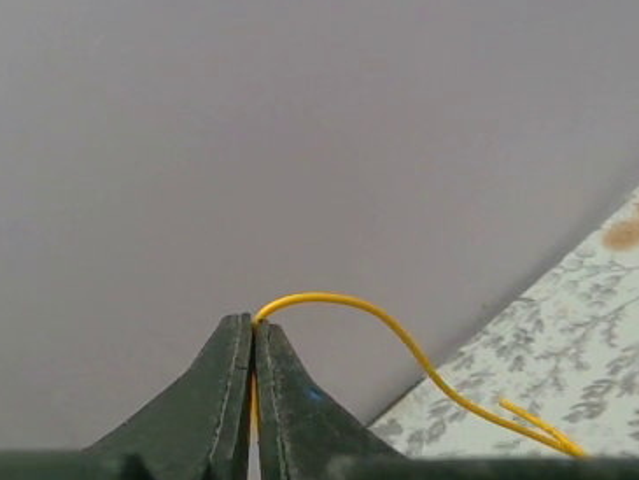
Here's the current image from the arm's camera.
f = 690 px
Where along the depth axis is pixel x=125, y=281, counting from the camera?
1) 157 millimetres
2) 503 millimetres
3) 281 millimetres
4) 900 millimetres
2
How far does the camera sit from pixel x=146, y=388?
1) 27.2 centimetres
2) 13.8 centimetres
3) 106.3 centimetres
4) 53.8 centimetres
4
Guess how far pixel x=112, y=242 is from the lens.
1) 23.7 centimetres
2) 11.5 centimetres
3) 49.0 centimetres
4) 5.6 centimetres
3
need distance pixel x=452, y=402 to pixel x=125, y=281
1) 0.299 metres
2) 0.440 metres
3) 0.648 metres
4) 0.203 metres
1
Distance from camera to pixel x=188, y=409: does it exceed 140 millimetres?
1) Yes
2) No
2
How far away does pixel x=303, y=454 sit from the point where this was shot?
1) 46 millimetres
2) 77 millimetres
2
